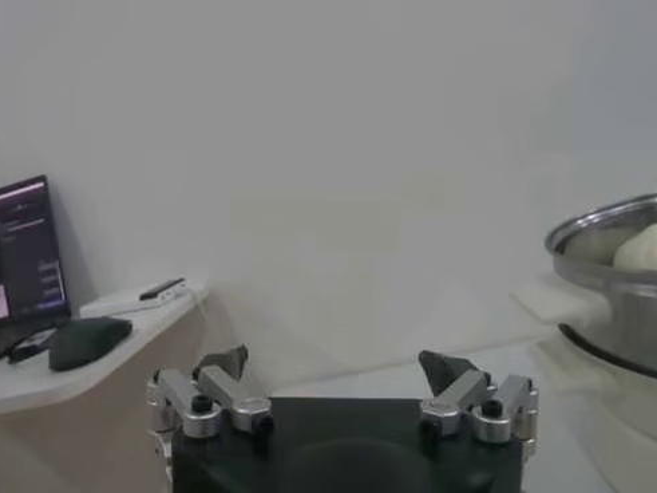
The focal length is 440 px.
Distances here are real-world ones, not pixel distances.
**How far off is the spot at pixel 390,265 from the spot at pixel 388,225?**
0.063 m

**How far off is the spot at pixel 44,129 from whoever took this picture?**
0.738 m

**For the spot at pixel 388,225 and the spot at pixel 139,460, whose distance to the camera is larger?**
the spot at pixel 139,460

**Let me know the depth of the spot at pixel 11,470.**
0.852 m

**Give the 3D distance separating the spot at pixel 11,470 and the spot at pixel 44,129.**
0.673 m

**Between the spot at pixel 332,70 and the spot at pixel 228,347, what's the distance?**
0.479 m

